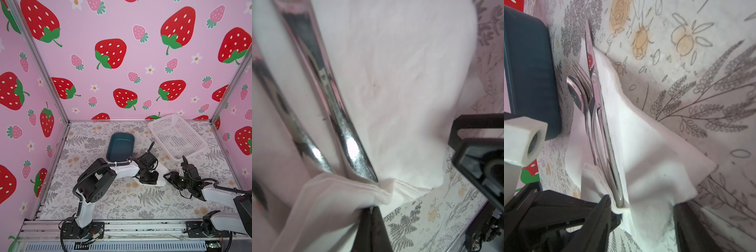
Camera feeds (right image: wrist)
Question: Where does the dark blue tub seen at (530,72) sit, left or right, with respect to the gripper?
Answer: Left.

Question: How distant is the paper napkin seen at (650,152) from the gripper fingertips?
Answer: 3.2 cm.

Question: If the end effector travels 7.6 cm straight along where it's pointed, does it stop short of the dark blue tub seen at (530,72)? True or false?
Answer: True.

